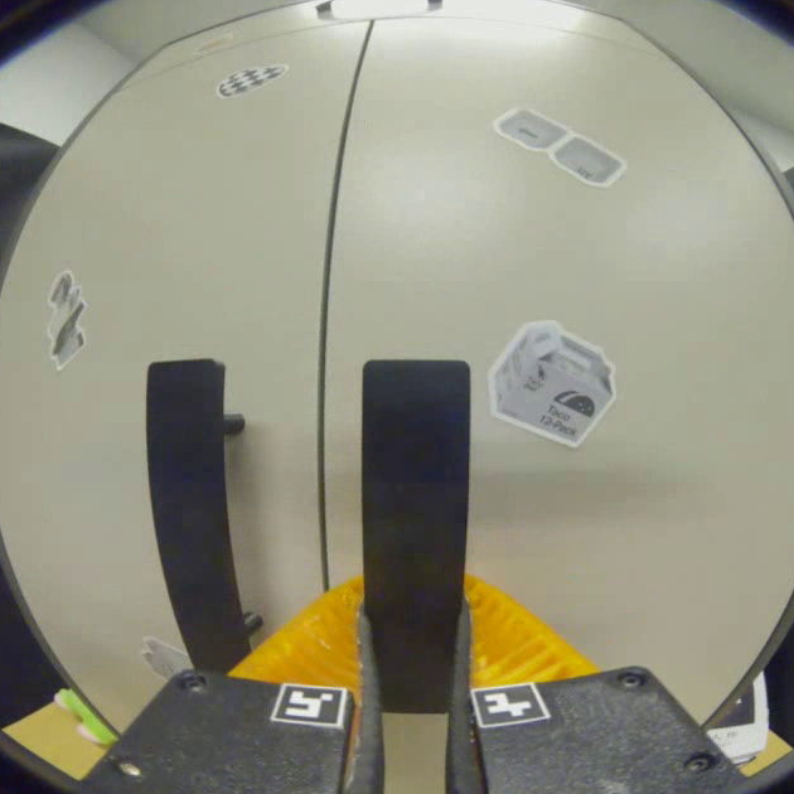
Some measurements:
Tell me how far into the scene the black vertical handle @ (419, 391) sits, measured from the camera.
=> ~0.100 m.
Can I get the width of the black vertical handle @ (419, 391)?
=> ~0.027 m.
